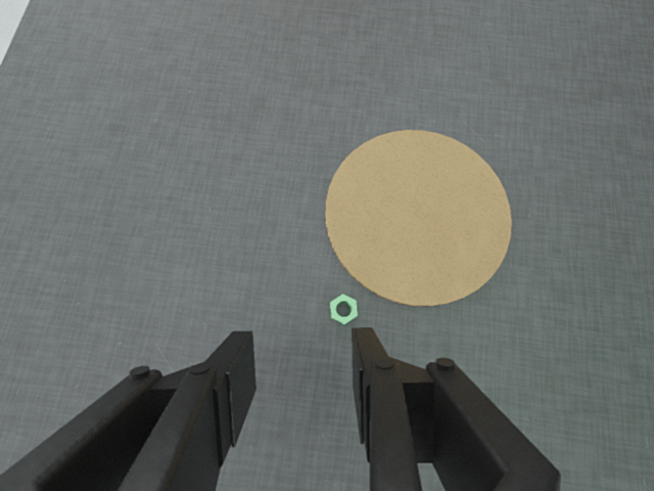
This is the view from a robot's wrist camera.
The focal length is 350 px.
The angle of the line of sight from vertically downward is 15°.
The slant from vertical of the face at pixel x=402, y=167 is 90°.
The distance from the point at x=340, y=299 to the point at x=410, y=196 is 3 in.
